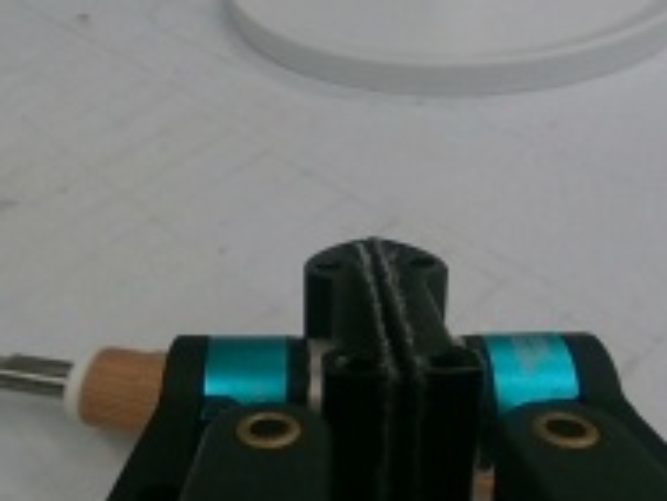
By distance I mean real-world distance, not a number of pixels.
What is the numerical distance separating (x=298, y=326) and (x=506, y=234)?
0.221 feet

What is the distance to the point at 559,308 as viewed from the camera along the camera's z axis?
0.660ft

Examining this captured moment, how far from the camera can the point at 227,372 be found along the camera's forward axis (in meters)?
0.080

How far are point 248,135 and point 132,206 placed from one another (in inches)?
2.00

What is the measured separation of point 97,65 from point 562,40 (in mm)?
187

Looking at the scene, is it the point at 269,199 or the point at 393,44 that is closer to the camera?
the point at 269,199

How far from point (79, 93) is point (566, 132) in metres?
0.187

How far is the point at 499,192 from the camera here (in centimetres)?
23.9

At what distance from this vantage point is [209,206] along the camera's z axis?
244mm

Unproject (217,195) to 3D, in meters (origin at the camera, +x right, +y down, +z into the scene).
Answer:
(-0.038, -0.018, 0.248)

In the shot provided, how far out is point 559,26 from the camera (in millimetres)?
288

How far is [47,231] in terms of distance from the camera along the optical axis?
9.48 inches

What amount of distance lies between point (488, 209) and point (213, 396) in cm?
16.9

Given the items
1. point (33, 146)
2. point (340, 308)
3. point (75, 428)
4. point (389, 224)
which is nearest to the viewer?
point (340, 308)

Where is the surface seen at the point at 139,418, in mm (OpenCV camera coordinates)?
(-42, 36, 161)

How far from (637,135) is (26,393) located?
0.663ft

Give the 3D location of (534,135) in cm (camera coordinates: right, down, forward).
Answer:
(6.6, -3.8, 26.0)

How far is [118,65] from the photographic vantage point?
32.3 cm

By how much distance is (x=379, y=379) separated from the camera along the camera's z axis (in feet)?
0.237

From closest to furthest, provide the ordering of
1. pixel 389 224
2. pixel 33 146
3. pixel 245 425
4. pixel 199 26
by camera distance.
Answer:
pixel 245 425, pixel 389 224, pixel 33 146, pixel 199 26

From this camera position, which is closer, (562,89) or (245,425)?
(245,425)

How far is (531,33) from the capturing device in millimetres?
287

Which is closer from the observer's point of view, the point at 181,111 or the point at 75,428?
the point at 75,428
